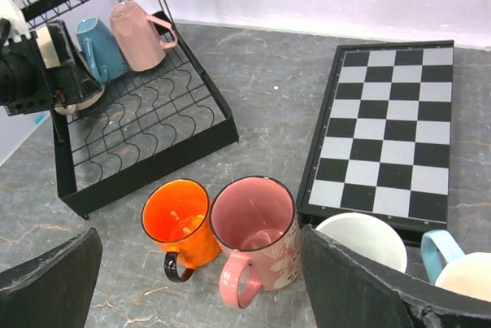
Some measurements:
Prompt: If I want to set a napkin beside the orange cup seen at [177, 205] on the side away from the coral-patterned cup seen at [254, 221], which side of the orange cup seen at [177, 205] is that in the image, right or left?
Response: left

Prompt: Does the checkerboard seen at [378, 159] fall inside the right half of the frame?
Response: yes

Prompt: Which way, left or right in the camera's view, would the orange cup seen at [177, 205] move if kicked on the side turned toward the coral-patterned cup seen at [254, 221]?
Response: left

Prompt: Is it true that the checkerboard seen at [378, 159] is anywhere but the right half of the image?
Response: no

